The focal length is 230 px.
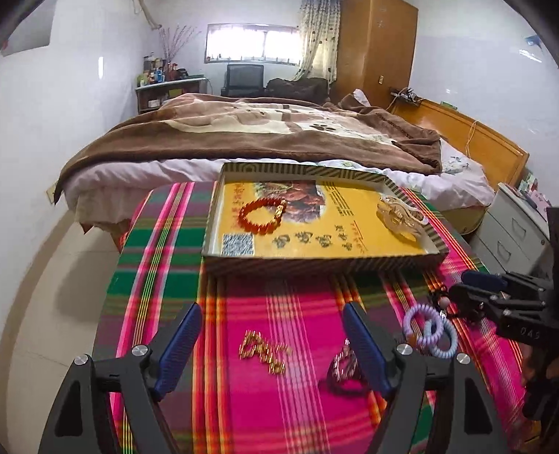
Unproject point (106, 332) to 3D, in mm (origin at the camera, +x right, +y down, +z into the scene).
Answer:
(-167, 98, 150)

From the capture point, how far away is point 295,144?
29.45 inches

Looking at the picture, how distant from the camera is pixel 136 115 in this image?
1.784m

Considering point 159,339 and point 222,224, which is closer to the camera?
point 159,339

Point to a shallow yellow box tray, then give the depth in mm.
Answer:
[349, 258], 222 mm

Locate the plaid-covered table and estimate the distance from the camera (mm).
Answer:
(295,407), 131 mm

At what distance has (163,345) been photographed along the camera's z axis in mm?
70

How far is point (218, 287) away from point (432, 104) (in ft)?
6.917

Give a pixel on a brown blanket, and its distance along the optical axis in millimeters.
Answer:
[258, 130], 830 millimeters

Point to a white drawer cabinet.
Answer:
[513,228]

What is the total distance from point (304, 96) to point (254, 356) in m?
2.438

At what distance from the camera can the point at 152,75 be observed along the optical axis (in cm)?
171.7

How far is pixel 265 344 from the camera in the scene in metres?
0.174

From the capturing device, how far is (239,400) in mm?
132

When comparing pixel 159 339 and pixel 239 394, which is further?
pixel 239 394

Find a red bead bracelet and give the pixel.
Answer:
(261, 216)

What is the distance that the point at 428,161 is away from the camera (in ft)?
2.895

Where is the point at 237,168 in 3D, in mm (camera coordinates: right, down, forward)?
(-74, -104, 386)

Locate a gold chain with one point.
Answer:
(265, 351)

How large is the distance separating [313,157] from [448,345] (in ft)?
1.990

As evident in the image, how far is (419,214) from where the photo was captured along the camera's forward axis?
0.311 metres

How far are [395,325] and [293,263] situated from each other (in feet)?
0.426
